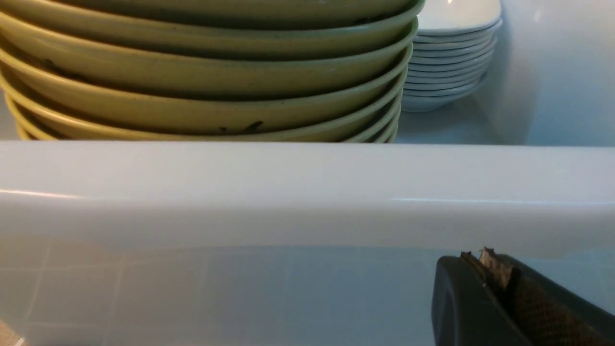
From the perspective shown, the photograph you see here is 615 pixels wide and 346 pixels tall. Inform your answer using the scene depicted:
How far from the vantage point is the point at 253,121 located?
15.7 cm

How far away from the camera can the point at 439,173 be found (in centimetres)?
12.0

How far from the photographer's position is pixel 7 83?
6.32 inches

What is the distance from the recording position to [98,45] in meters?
0.14

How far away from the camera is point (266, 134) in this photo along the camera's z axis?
0.16 m

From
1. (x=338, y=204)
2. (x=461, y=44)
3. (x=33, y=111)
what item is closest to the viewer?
(x=338, y=204)

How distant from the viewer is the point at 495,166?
12.3 centimetres

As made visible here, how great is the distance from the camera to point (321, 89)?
165 mm

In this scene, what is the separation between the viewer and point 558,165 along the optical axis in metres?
0.12

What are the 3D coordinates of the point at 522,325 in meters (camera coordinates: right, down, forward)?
(0.045, 0.031, 0.091)

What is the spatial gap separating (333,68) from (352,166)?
5.5 centimetres

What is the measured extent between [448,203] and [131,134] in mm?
109

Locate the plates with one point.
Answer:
(206, 82)

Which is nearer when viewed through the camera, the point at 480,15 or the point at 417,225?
the point at 417,225

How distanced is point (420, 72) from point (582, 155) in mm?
265

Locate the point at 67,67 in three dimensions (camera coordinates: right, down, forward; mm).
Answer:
(-82, -38, 149)

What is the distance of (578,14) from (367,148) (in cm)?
25.6

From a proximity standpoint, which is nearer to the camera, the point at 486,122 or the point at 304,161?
the point at 304,161
